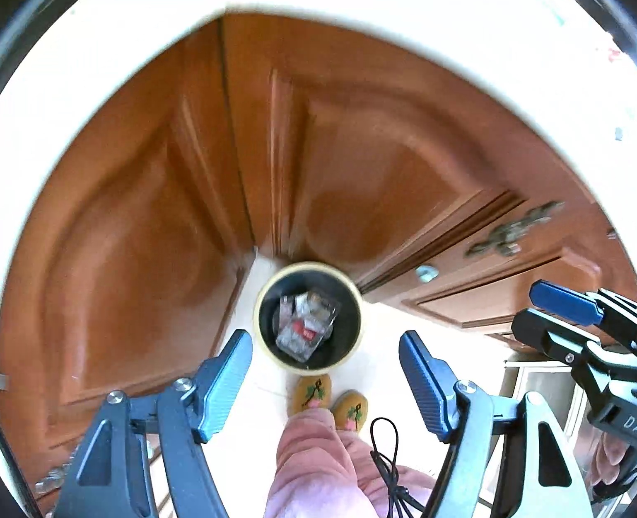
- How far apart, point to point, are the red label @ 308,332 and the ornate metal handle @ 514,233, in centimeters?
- 52.5 centimeters
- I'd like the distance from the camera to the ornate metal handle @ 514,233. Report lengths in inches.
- 9.5 inches
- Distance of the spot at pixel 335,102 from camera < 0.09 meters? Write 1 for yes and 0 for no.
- 0
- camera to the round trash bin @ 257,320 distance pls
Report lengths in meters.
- 0.539 meters
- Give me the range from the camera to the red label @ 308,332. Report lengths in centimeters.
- 63.9 centimeters
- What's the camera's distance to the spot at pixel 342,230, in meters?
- 0.430 meters
